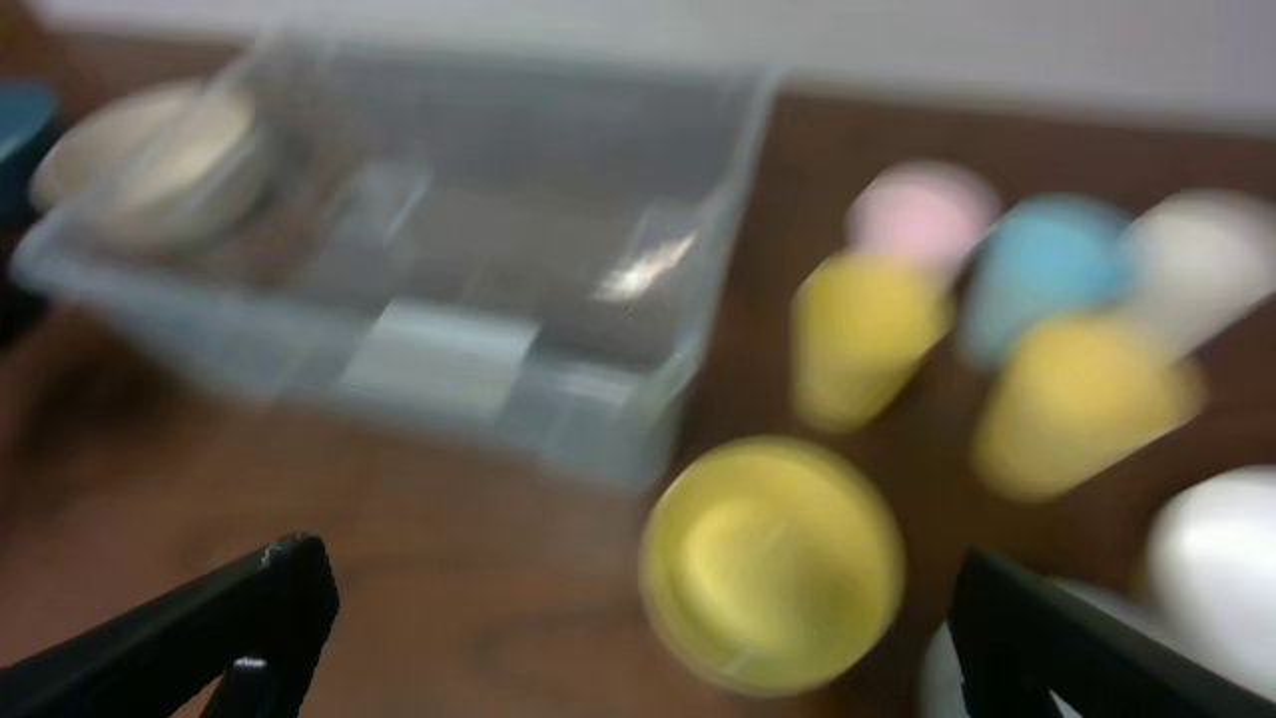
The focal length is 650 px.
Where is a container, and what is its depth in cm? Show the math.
Pixel: (459, 286)
Opposite edges: (339, 404), (423, 52)
Size in pixels = √((423 - 339)² + (404 - 52)²) = 362 px
Actual size ≈ 25.8 cm
Distance = focal length × actual size / size in pixels = 650 × 25.8 / 362 = 46.3 cm
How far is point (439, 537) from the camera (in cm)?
37.7
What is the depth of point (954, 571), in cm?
34.4
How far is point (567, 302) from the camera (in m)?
0.47
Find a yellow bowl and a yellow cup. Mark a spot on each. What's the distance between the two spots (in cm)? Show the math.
Yellow bowl: pixel (772, 547), depth ≈ 35.8 cm
Yellow cup: pixel (870, 320), depth ≈ 38.6 cm
Offset in the image plane ≈ 14.3 cm
Depth offset = 38.6 - 35.8 = 2.8 cm
Distance = √(offset in the image plane² + depth offset²) = √(14.3² + 2.8²) = 14.6 cm
